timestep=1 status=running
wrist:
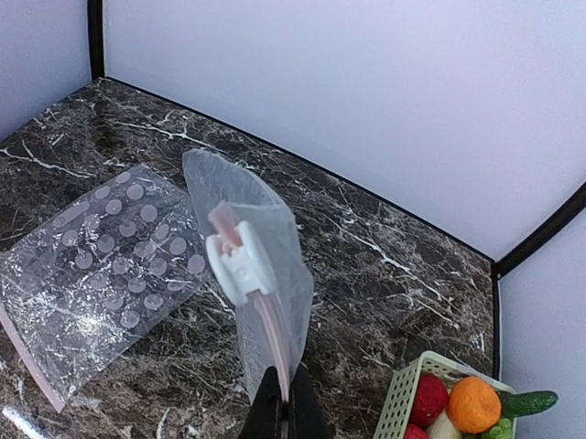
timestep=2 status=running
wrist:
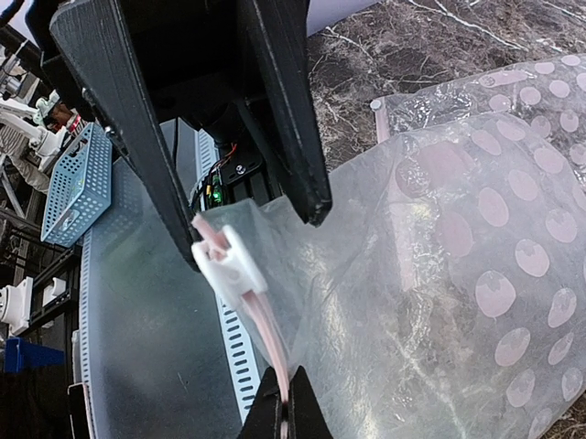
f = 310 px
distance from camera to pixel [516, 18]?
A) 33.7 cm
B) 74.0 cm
A) 33.7 cm
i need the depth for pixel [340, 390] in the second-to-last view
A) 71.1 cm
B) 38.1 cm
B) 38.1 cm
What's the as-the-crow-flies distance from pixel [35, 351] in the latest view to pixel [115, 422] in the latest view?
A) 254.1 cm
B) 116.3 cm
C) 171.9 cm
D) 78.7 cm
C) 171.9 cm
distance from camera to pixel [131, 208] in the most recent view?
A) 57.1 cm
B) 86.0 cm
A) 57.1 cm
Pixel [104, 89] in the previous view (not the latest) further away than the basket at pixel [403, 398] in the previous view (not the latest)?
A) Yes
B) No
A) Yes
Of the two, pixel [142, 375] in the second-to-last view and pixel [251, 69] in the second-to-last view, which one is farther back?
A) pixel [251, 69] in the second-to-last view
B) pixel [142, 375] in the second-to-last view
A) pixel [251, 69] in the second-to-last view
